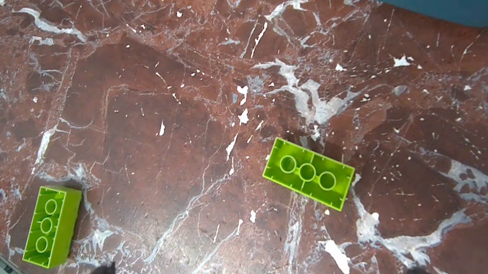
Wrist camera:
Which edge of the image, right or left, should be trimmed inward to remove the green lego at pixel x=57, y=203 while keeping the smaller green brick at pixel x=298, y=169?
Left.
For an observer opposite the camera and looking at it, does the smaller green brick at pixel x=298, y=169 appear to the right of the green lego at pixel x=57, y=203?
No.
